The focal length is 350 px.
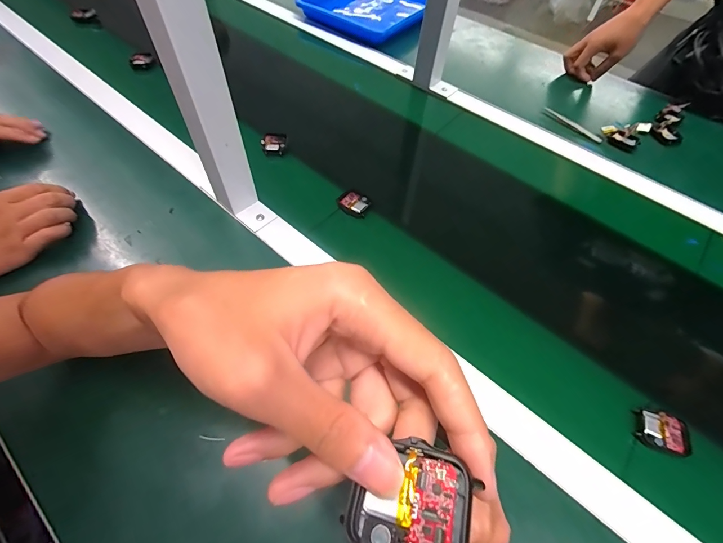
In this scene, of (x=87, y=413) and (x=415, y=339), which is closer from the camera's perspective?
(x=415, y=339)

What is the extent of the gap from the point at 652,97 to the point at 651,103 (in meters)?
0.011

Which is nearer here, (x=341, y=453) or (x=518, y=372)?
(x=341, y=453)

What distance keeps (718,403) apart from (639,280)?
16.26 inches

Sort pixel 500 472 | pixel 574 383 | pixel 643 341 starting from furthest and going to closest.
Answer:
pixel 643 341, pixel 574 383, pixel 500 472

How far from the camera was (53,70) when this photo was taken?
23.88 inches

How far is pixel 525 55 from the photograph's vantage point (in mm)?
720

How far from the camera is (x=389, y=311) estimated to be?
13.1 centimetres

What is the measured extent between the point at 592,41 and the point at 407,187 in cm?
43.3

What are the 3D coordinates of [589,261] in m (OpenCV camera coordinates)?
(0.615, -0.028, 0.940)

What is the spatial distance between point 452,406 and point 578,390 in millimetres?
309

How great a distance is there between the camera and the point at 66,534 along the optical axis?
0.272 metres

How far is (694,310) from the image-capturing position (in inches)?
36.36

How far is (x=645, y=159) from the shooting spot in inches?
21.87

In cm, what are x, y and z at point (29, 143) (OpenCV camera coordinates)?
(-46.9, -18.0, 49.3)

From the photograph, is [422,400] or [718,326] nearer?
[422,400]

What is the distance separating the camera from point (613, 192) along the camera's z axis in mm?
805

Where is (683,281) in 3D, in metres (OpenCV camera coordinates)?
(0.787, 0.024, 0.853)

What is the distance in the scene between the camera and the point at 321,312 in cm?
13.3

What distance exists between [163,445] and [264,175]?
1.246ft

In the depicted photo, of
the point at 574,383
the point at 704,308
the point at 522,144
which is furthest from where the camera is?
the point at 704,308

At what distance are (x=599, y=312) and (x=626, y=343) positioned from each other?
173 mm

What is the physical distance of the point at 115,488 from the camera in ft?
0.959
